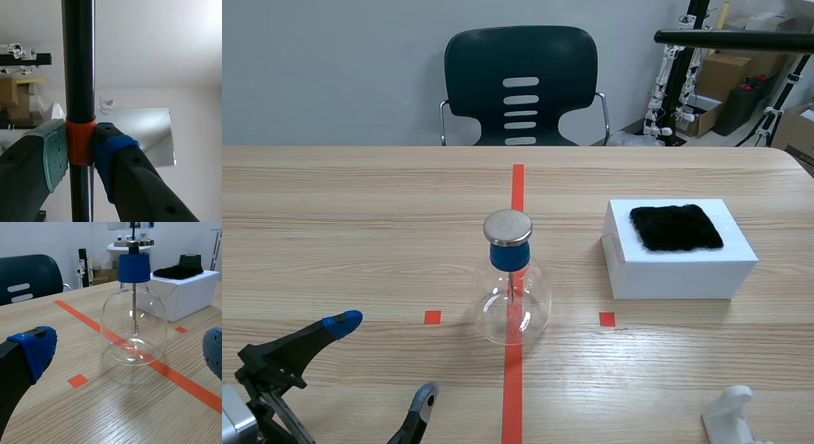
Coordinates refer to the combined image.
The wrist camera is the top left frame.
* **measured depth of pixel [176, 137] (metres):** 2.6
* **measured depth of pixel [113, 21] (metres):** 1.7
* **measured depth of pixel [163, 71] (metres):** 2.4
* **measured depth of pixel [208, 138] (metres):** 2.6
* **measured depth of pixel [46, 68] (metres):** 2.2
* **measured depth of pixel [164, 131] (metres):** 2.6
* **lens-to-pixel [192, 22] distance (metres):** 1.8
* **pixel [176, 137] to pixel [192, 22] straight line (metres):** 1.3
